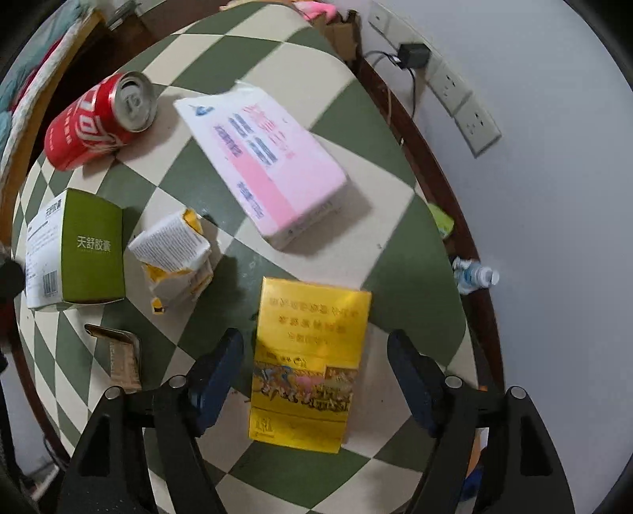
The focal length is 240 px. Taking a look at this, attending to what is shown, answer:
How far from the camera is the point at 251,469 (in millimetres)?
128

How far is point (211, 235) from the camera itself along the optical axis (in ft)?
0.442

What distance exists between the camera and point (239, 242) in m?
0.134

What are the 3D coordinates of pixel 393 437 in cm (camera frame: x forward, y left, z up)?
(12.7, -5.2, -11.2)

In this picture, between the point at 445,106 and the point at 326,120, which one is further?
the point at 445,106

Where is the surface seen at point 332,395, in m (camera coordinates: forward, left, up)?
(0.112, -0.009, -0.065)

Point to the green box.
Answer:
[79,253]

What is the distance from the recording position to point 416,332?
129mm

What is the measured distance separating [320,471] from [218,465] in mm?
76

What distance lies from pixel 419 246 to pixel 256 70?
17.4cm

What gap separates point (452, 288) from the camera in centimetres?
13.0

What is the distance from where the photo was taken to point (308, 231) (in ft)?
0.434

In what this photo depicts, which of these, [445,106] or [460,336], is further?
[445,106]

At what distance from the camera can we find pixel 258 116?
0.328 feet

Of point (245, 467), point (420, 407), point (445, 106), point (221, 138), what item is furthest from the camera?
point (445, 106)

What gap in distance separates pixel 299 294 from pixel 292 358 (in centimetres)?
3.2

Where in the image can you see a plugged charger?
[412,53]

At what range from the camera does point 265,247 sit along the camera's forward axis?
13.3cm

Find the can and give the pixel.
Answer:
[95,123]

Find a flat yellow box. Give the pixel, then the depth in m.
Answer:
(307,364), 0.113 m

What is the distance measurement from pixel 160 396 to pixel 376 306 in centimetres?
11.2
